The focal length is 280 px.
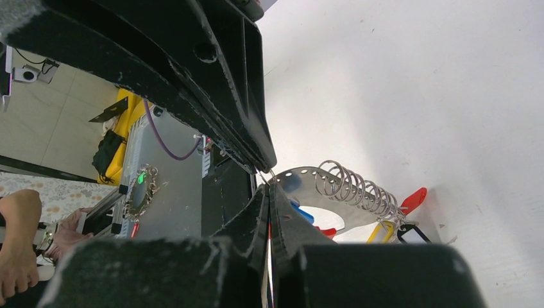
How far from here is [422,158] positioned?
12.19 inches

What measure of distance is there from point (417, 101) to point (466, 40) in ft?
0.29

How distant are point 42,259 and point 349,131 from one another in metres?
1.04

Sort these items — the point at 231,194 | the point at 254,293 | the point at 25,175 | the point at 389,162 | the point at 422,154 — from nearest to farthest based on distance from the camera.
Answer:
the point at 254,293, the point at 422,154, the point at 389,162, the point at 231,194, the point at 25,175

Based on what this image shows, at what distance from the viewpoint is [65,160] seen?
2404 millimetres

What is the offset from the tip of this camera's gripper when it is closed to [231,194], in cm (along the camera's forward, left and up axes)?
(35.7, 7.4, -5.1)

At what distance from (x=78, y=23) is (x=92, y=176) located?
2.92 metres

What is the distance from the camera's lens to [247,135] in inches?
5.32

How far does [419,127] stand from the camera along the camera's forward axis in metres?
0.32

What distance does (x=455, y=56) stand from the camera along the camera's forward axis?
1.066 ft

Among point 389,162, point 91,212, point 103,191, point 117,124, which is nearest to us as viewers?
point 389,162

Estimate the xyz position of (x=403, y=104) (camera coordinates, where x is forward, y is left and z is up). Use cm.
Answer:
(34.7, -16.6, 6.6)

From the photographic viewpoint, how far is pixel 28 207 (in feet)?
2.58

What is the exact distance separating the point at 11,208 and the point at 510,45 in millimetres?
1121

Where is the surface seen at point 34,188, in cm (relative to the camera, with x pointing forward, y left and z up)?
(210.2, 182.0, -24.4)

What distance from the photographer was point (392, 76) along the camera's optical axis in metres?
0.37

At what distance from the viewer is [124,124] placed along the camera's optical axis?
257.8cm

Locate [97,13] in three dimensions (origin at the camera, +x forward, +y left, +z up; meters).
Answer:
(0.082, 0.052, 0.043)

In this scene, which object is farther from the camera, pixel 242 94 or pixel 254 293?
pixel 242 94

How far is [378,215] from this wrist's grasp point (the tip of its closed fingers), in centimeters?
12.8

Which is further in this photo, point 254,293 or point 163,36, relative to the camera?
point 163,36

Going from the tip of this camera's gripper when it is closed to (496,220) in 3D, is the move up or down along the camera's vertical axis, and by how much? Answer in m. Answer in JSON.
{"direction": "down", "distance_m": 0.040}

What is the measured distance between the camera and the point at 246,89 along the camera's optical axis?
134 mm

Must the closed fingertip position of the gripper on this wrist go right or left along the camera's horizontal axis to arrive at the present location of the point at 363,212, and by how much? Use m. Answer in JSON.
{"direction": "right", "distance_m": 0.073}

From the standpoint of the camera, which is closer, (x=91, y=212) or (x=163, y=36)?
(x=163, y=36)

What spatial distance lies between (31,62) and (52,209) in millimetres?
1848

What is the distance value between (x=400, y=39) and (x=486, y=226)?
0.869 feet
